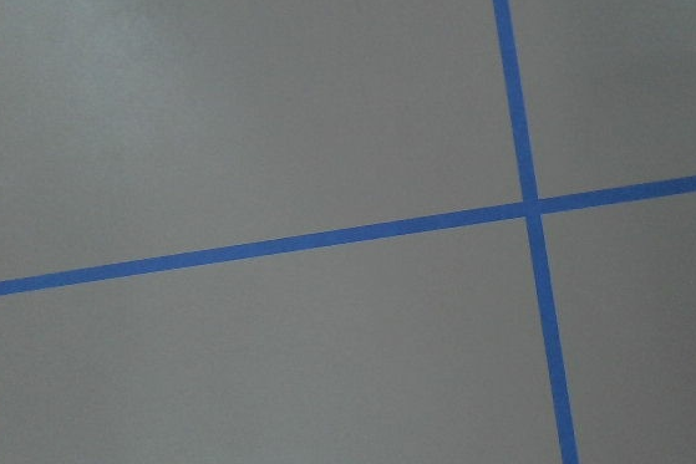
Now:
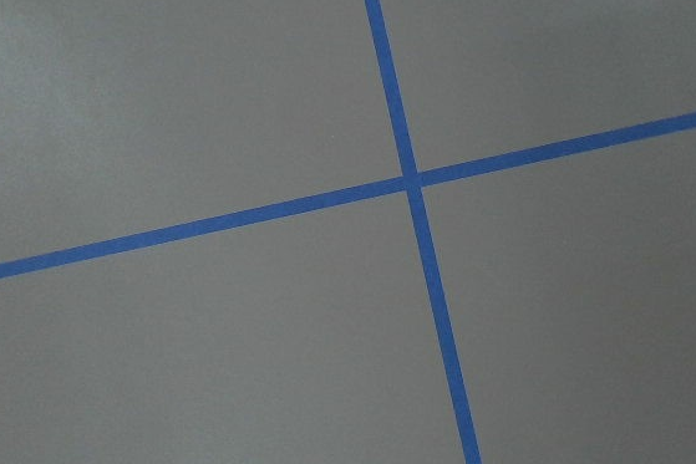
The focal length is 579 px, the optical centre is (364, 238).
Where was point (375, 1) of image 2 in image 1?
[506, 19]
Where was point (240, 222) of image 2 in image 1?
[354, 235]
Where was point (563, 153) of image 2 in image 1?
[694, 189]
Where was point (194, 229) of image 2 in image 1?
[308, 240]
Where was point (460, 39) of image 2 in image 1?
[593, 63]
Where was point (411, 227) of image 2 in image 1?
[528, 253]
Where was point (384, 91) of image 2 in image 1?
[509, 112]
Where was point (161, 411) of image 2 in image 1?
[264, 415]
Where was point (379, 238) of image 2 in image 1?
[493, 262]
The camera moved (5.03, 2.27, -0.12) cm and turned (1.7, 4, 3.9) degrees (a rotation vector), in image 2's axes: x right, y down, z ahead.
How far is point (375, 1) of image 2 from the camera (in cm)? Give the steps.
Match in image 1: (506, 19)
Lens distortion: small
Corrected for the turn = (506, 19) rotated by (-1.7, -4, -3.9) degrees = (448, 34)
Shift in x = 448 - 375 = 73 px
Pixels from centre = 448 - 364 = 84 px
Depth = (focal length × move right - pixels from centre × move ahead) / shift = (579 × 5.03 - 84 × (-0.12)) / 73 = (2912.37 - (-10.08)) / 73 = 2922.45 / 73 = 40.0 cm
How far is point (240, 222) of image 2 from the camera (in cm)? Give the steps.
Match in image 1: (354, 235)
Lens distortion: small
Corrected for the turn = (354, 235) rotated by (-1.7, -4, -3.9) degrees = (314, 254)
Shift in x = 314 - 240 = 74 px
Pixels from centre = 314 - 364 = -50 px
Depth = (focal length × move right - pixels from centre × move ahead) / shift = (579 × 5.03 - (-50) × (-0.12)) / 74 = (2912.37 - 6) / 74 = 2906.37 / 74 = 39.3 cm
